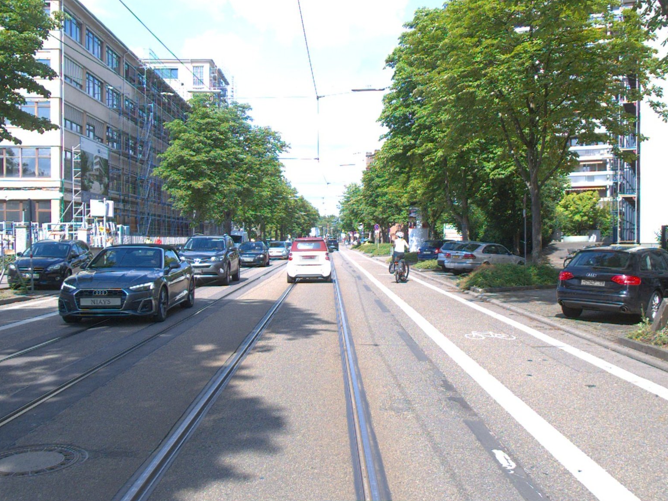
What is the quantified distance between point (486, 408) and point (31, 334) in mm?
8134

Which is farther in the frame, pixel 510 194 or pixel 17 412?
pixel 510 194

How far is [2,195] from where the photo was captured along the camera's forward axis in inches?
2276

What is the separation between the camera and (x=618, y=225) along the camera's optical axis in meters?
31.6

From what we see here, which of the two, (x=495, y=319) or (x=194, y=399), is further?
(x=495, y=319)

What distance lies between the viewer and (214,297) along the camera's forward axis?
18.5 meters

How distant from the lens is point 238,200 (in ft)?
206

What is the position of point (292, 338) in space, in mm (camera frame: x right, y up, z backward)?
(-642, -1303, -10901)

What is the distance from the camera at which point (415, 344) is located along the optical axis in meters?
10.3

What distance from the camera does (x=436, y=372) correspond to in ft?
27.1

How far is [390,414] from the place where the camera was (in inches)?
242

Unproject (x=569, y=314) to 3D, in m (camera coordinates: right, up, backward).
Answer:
(4.87, -1.26, -14.44)

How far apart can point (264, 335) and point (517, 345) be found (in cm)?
392

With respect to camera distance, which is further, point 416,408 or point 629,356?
point 629,356

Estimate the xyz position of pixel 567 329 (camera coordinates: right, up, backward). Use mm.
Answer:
(4130, -1336, -12365)

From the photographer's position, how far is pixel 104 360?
8.96m

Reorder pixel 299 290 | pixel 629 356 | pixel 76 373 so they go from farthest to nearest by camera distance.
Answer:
pixel 299 290
pixel 629 356
pixel 76 373

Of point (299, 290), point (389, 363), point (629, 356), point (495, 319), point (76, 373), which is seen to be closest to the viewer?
point (76, 373)

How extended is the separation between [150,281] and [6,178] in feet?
169

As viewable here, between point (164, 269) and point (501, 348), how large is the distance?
6.97 metres

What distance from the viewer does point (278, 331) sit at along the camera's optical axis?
1183 cm

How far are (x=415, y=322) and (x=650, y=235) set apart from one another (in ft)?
71.6

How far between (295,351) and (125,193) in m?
65.6
